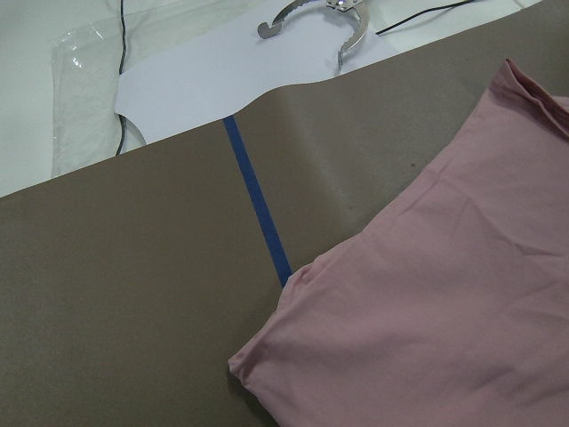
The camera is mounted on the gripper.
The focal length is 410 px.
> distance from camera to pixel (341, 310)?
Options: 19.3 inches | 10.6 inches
10.6 inches
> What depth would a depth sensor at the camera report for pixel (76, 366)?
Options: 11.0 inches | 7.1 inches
11.0 inches
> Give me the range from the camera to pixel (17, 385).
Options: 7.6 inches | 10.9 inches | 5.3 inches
10.9 inches
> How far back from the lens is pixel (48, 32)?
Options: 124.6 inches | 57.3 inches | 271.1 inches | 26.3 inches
26.3 inches
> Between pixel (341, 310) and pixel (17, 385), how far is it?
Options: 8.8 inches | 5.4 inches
8.8 inches
